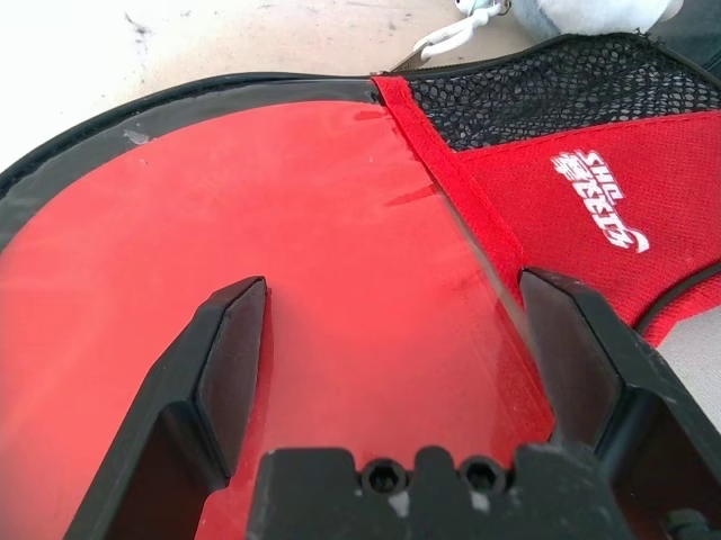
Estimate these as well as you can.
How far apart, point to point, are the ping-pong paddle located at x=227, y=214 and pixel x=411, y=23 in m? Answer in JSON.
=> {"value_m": 0.139}
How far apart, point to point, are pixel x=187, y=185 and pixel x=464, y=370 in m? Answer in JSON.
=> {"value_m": 0.105}
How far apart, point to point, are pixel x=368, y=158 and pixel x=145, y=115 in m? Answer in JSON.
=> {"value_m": 0.080}
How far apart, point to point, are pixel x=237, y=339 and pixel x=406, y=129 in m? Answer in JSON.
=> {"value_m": 0.100}
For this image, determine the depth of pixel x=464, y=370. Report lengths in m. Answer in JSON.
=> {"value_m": 0.124}
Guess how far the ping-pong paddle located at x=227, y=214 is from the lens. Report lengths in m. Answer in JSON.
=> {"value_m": 0.142}
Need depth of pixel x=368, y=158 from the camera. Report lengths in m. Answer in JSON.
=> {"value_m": 0.161}
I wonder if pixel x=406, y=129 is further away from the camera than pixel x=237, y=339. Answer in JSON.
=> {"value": true}
